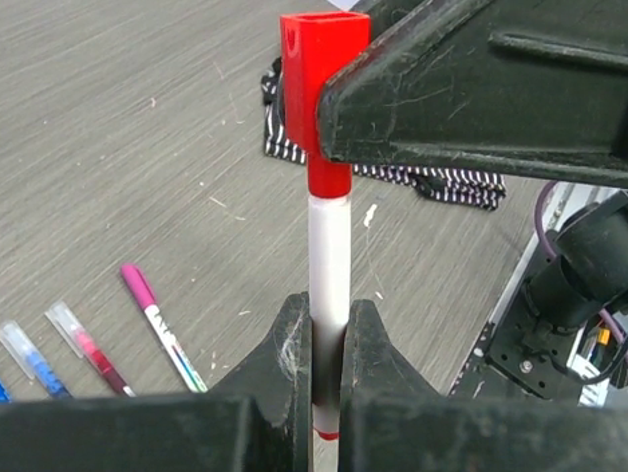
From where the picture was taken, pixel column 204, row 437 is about 1.4 inches away.
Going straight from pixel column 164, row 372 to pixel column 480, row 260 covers 12.8 inches.
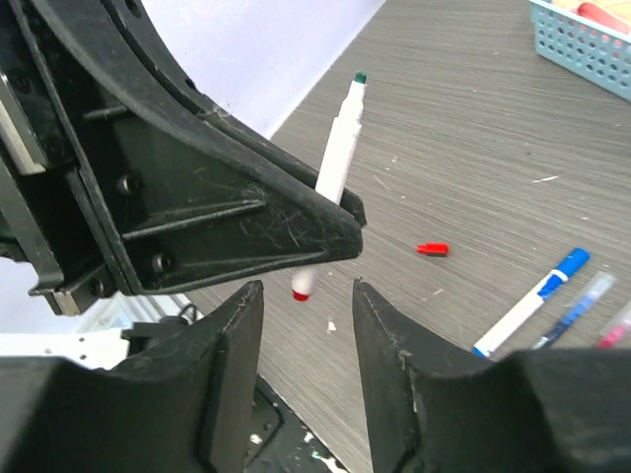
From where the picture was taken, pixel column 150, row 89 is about 4.6 inches away.
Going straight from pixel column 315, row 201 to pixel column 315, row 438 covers 14.0 inches.
